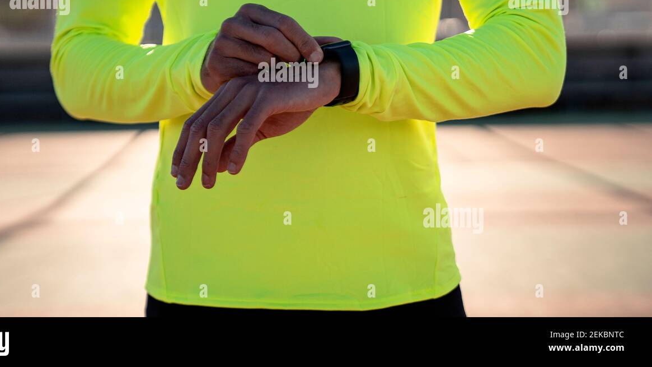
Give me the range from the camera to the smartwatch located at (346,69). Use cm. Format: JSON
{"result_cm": 106.6}

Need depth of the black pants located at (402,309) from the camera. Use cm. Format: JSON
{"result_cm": 116.1}

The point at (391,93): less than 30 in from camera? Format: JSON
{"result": false}

